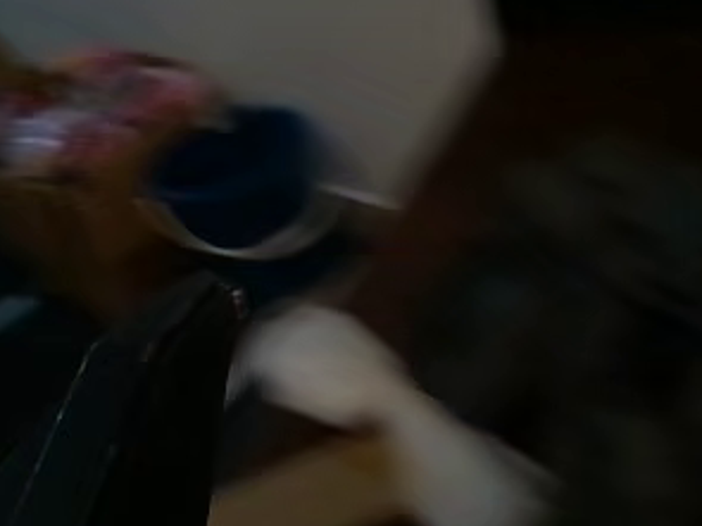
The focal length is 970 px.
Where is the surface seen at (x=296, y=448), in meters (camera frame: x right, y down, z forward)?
(-0.021, 0.076, 0.413)

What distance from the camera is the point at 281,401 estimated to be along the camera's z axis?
0.435 meters

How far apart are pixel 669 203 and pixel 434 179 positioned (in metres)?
0.229

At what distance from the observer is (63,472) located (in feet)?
0.251

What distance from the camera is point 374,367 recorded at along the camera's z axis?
406 mm

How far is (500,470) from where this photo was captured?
1.146 ft

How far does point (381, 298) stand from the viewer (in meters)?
0.482

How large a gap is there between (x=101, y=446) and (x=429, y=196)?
476 millimetres

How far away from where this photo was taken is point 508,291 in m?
0.380

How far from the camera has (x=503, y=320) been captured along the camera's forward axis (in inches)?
14.68

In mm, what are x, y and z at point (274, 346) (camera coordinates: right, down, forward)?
(-32, 35, 429)

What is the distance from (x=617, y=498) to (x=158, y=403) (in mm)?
215

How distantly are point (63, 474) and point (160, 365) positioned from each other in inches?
0.57

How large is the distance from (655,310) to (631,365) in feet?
0.078

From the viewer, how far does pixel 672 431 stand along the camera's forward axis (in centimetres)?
28.8

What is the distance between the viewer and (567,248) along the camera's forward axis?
0.355 meters

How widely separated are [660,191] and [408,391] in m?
0.127

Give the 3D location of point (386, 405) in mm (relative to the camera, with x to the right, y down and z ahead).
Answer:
(15, 57, 394)
